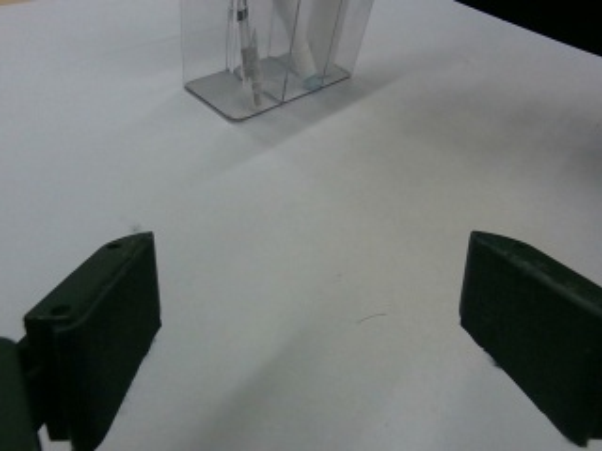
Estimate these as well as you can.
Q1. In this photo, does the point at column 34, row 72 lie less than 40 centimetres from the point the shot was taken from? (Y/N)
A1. Y

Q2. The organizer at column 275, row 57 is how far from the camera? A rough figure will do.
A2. 25 centimetres

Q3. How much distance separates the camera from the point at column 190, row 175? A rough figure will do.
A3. 22 centimetres

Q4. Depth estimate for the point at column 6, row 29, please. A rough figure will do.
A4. 30 centimetres

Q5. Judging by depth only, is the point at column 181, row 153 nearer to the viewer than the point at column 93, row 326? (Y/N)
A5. N

